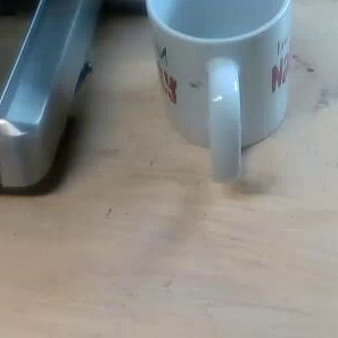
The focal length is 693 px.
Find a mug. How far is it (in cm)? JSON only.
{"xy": [220, 48], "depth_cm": 36.3}
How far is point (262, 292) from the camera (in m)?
0.365
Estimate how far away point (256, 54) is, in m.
0.374
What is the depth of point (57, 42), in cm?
42.4
